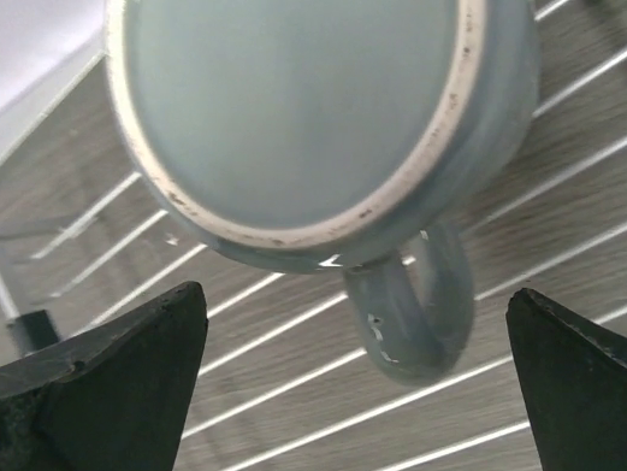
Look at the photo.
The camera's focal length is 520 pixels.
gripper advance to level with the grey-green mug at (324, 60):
0.01 m.
